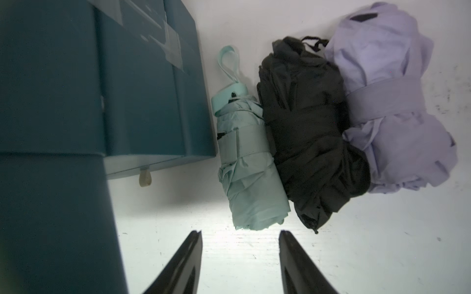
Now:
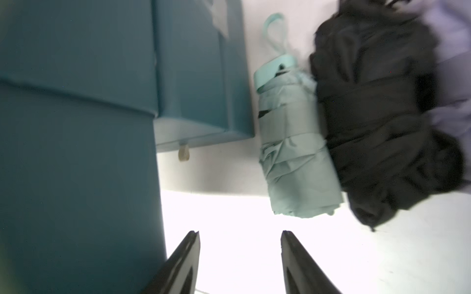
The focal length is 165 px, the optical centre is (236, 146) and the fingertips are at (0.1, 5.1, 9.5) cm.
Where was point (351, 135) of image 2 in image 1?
[291, 153]
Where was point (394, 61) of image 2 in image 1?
[314, 94]
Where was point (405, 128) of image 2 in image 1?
[328, 146]
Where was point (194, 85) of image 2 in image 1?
[147, 119]
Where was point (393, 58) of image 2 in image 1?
[314, 92]
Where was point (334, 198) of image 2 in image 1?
[282, 209]
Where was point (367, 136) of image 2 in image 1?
[301, 154]
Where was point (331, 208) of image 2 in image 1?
[280, 217]
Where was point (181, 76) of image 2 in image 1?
[132, 114]
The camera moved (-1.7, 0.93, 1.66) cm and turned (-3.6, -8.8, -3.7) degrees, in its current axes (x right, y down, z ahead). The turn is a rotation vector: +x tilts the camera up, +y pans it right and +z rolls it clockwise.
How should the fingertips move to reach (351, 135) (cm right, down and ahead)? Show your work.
Same point in image 1: (291, 153)
Lens distortion: small
Corrected for the turn = (291, 153) rotated by (3.6, 8.8, 3.7) degrees = (321, 147)
Parallax in x = 321 - 351 = -30 px
Pixels from centre = 321 - 236 = 85 px
Depth = (focal length * move right - pixels from centre * move ahead) / parallax = (165 * (-1.7) - 85 * 1.66) / (-30) = (-280.5 - 141.1) / (-30) = -421.6 / (-30) = 14.1 cm
Right of the camera = (x - centre x) * depth / focal length = (351 - 236) * 14.1 / 165 = 9.8 cm
Down from the camera = (y - centre y) * depth / focal length = (135 - 146) * 14.1 / 165 = -0.9 cm
From the fingertips = (right, down, depth) - fingertips = (9.8, -0.9, 14.1) - (0.1, 5.1, 9.5) = (9.7, -6.0, 4.6) cm
Between the fingers? no
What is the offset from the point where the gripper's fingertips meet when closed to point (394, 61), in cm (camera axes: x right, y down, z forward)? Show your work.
Same point in image 1: (314, 94)
Lens distortion: small
Corrected for the turn = (314, 94) rotated by (3.6, 8.8, 3.7) degrees = (354, 83)
Parallax in x = 354 - 394 = -40 px
Pixels from centre = 354 - 236 = 118 px
Depth = (focal length * move right - pixels from centre * move ahead) / parallax = (165 * (-1.7) - 118 * 1.66) / (-40) = (-280.5 - 195.88) / (-40) = -476.38 / (-40) = 11.9 cm
Right of the camera: about 11.4 cm
Down from the camera: about -5.7 cm
From the fingertips = (right, down, depth) - fingertips = (11.4, -5.7, 11.9) - (0.1, 5.1, 9.5) = (11.3, -10.8, 2.4) cm
Between the fingers? no
